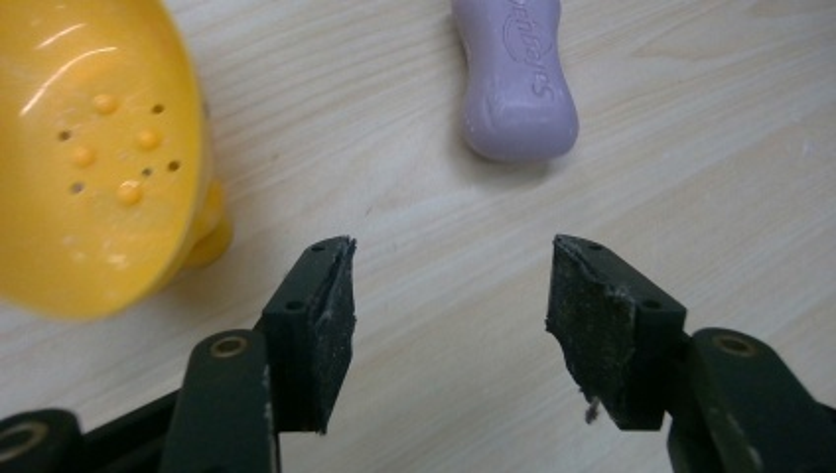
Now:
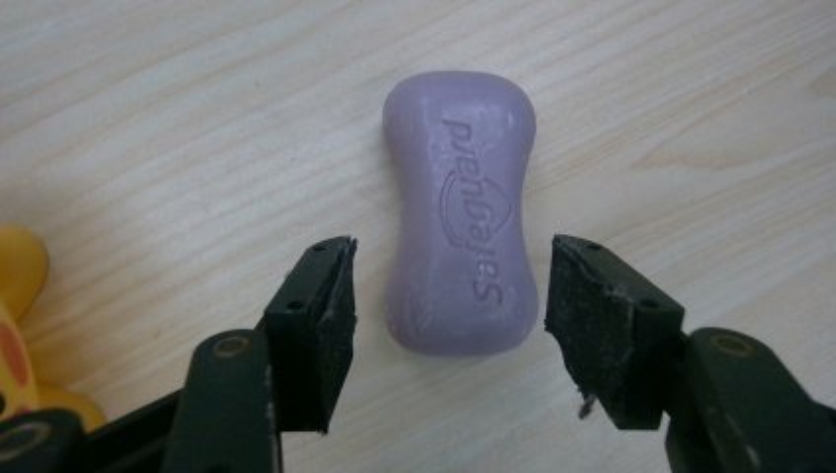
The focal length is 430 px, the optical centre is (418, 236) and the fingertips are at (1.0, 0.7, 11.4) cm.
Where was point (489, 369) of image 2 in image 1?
[540, 195]
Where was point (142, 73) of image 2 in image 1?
out of view
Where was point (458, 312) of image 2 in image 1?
[524, 102]
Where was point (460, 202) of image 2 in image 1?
[517, 34]
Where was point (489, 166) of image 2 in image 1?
[535, 14]
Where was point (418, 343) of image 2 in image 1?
[493, 134]
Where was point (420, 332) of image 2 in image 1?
[496, 120]
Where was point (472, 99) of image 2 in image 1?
out of view
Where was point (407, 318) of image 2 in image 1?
[484, 113]
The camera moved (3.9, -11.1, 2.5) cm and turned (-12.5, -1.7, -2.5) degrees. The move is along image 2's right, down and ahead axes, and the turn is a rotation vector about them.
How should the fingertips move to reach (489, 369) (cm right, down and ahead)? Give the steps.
Same point in image 1: (540, 195)
Lens distortion: small
With the camera's turn undone = (540, 195) rotated by (12.5, 1.7, 2.5) degrees = (564, 102)
Disparity in y = 102 - 369 = -267 px
Pixels from centre = 102 - 236 = -134 px
Depth = (focal length * move down - pixels from centre * move ahead) / disparity = (430 * (-11.1) - (-134) * 2.5) / (-267) = (-4773 - (-335)) / (-267) = -4438 / (-267) = 16.6 cm
Right of the camera = (x - centre x) * depth / focal length = (489 - 418) * 16.6 / 430 = 2.7 cm
Down from the camera = (y - centre y) * depth / focal length = (369 - 236) * 16.6 / 430 = 5.1 cm
From the fingertips = (right, down, depth) - fingertips = (2.7, 5.1, 16.6) - (1.0, 0.7, 11.4) = (1.7, 4.4, 5.2) cm
Would closing now pinch that exact spot? no
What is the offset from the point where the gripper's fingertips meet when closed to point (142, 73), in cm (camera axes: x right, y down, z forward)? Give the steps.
Same point in image 1: out of view, so can't triangulate
Depth by eye ~ 15.1 cm
Right of the camera = (x - centre x) * depth / focal length = (142 - 418) * 15.1 / 430 = -9.7 cm
Down from the camera = (y - centre y) * depth / focal length = (73 - 236) * 15.1 / 430 = -5.7 cm
From the fingertips = (right, down, depth) - fingertips = (-9.7, -5.7, 15.1) - (1.0, 0.7, 11.4) = (-10.7, -6.4, 3.7) cm
Would closing now pinch that exact spot? no
